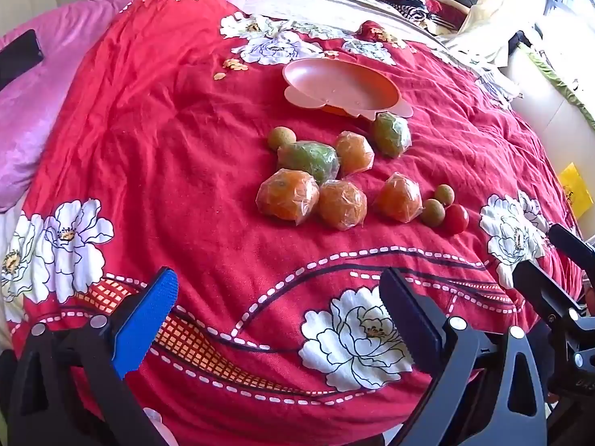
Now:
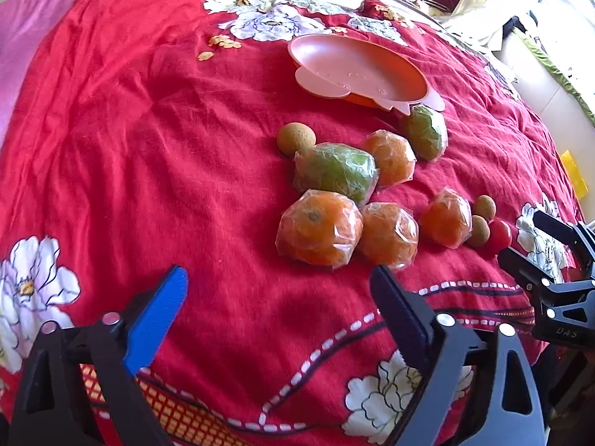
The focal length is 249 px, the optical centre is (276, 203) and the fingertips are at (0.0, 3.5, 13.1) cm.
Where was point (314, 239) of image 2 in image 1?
[281, 197]
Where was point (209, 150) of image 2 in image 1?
[218, 144]
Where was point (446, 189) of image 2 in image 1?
[394, 173]
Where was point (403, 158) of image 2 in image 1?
[360, 151]
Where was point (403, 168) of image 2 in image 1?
[360, 158]
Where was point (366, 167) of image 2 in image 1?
[326, 155]
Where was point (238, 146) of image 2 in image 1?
[239, 142]
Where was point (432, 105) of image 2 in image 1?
[399, 113]
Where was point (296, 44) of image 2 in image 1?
[290, 68]
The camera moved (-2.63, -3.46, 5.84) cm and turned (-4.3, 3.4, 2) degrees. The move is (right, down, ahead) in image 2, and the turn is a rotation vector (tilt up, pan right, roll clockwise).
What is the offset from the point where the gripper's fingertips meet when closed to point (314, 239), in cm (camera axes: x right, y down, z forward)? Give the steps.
Same point in image 1: (281, 197)
Lens distortion: small
Corrected for the turn = (281, 197) rotated by (4.3, -3.4, -2) degrees = (266, 178)
Parallax in y = 178 - 239 = -61 px
Pixels from centre = 178 - 203 = -25 px
Depth = (focal length * move down - pixels from centre * move ahead) / parallax = (249 * (-3.46) - (-25) * 5.84) / (-61) = (-861.54 - (-146)) / (-61) = -715.54 / (-61) = 11.7 cm
Right of the camera = (x - centre x) * depth / focal length = (314 - 276) * 11.7 / 249 = 1.8 cm
Down from the camera = (y - centre y) * depth / focal length = (239 - 203) * 11.7 / 249 = 1.7 cm
From the fingertips = (right, down, depth) - fingertips = (1.8, 1.7, 11.7) - (0.0, 3.5, 13.1) = (1.8, -1.8, -1.4) cm
Would closing now pinch that exact spot? no
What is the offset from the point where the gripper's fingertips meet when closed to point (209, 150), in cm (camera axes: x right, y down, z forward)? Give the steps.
Same point in image 1: (218, 144)
Lens distortion: small
Corrected for the turn = (218, 144) rotated by (4.3, -3.4, -2) degrees = (198, 125)
Parallax in y = 125 - 150 = -25 px
Pixels from centre = 125 - 203 = -78 px
Depth = (focal length * move down - pixels from centre * move ahead) / parallax = (249 * (-3.46) - (-78) * 5.84) / (-25) = (-861.54 - (-455.52)) / (-25) = -406.02 / (-25) = 16.2 cm
Right of the camera ~ -4.6 cm
Down from the camera ~ -3.6 cm
From the fingertips = (right, down, depth) - fingertips = (-4.6, -3.6, 16.2) - (0.0, 3.5, 13.1) = (-4.6, -7.1, 3.1) cm
Would closing now pinch that exact spot? no
